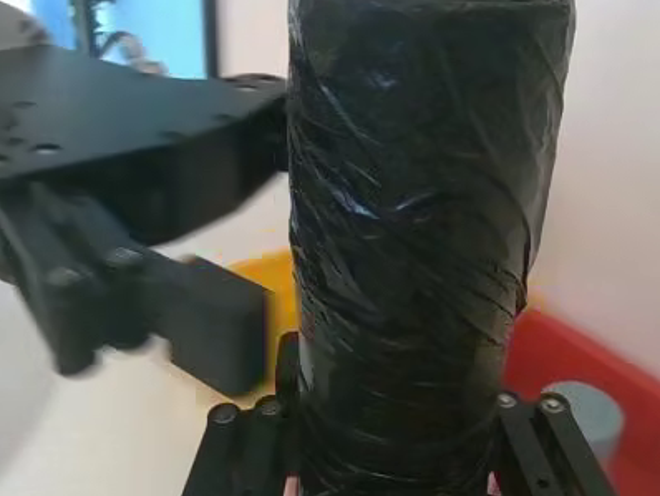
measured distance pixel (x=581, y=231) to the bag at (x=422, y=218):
408 millimetres
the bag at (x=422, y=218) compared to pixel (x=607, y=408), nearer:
the bag at (x=422, y=218)
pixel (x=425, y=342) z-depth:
110 millimetres
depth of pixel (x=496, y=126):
92 millimetres
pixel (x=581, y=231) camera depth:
469 millimetres
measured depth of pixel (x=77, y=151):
141 millimetres
